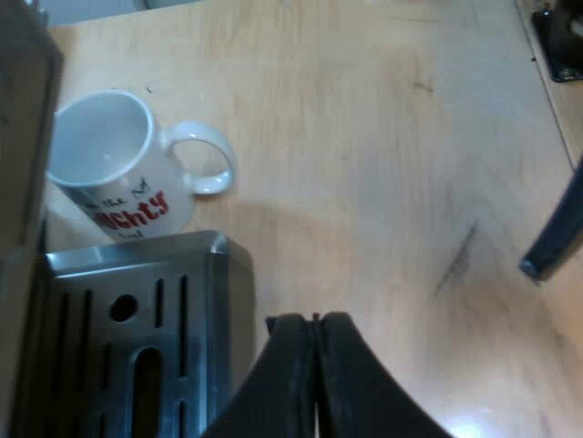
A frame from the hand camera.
From where this photo was taken, how far away is the mug at (102,157)? Use inches.
16.5 inches
Tell me which of the surface at (311,372) and the surface at (190,114) is more distant from the lens.
the surface at (190,114)
The surface at (256,273) nearer to the lens than the surface at (421,31)? True or false?
true
Give the depth of the surface at (213,168) relative to the camera. Use inches.
18.2 inches
How much distance separates the camera from the surface at (113,107)? Use inches.
15.6 inches
What is the depth value of the surface at (459,350)? Use inches.
14.4 inches
